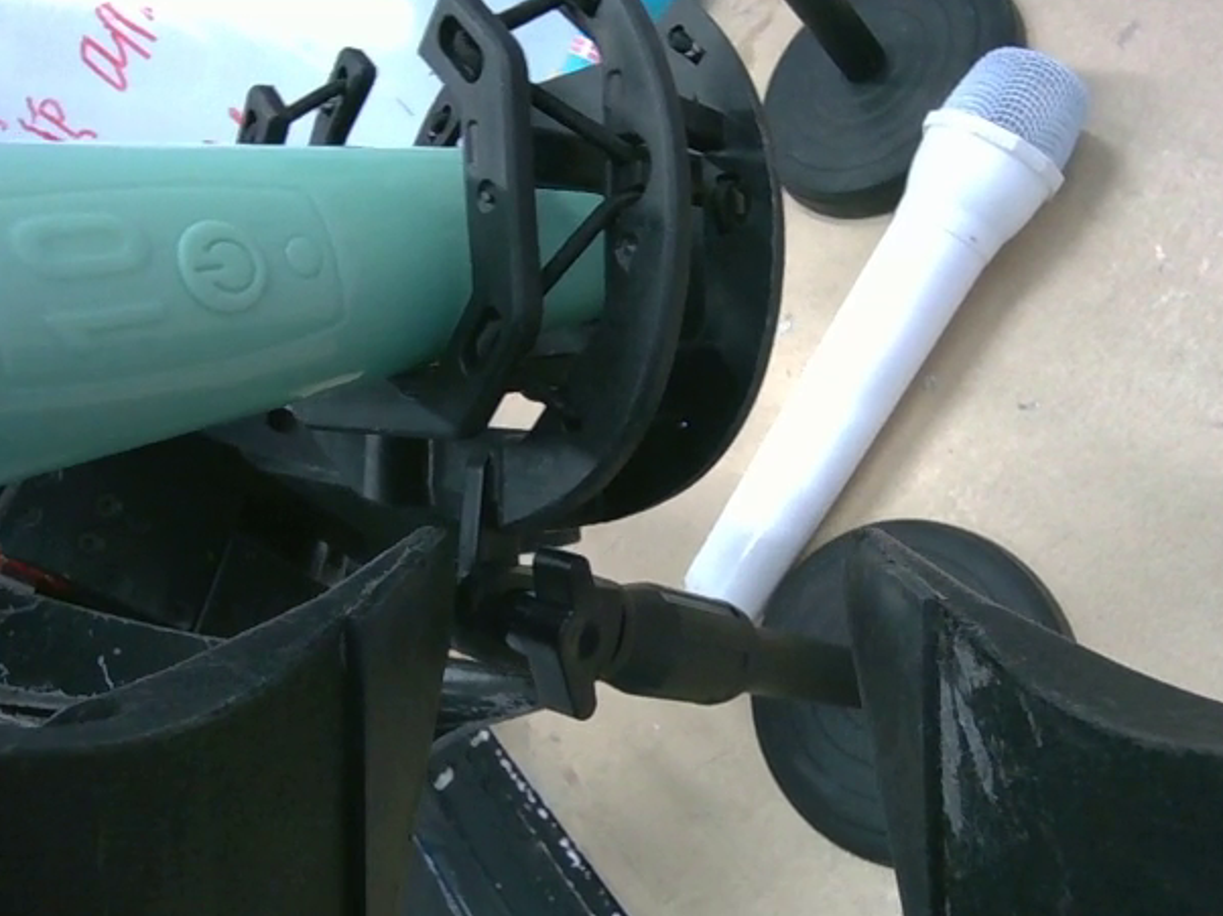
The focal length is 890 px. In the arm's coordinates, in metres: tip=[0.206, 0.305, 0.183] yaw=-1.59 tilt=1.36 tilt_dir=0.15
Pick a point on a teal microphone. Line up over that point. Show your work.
Teal microphone: pixel (59, 303)
Going straight down, the gripper lands at: (1009, 672)
Error right in the picture ≈ -0.008 m
Error up in the picture ≈ 0.008 m
Picture right, in the arm's axes = (cos(yaw), sin(yaw)) = (cos(-1.59), sin(-1.59)) = (-0.019, -1.000)
Picture up, in the arm's axes = (-sin(yaw), cos(yaw)) = (1.000, -0.019)
Move = error right * picture right + error up * picture up = -0.008 * (-0.019, -1.000) + 0.008 * (1.000, -0.019) = (0.008, 0.008) m
New position = tip + move = (0.206, 0.305) + (0.008, 0.008) = (0.214, 0.313) m
Length of the move = sqrt(0.008^2 + 0.008^2) = 0.011 m
Lined up to begin with (within 0.02 m)? 0.011 < 0.02, so yes
